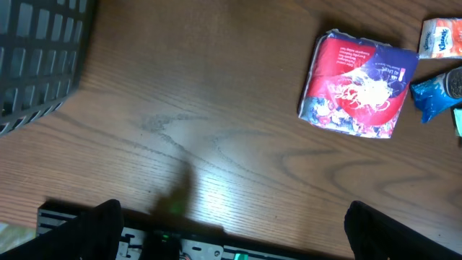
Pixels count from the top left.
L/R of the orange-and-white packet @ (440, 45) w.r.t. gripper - right
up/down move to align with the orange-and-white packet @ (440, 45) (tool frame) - up by 1.4 in
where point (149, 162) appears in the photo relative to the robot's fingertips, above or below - above
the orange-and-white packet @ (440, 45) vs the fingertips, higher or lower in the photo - higher
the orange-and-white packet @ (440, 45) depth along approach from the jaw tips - 10.7 in
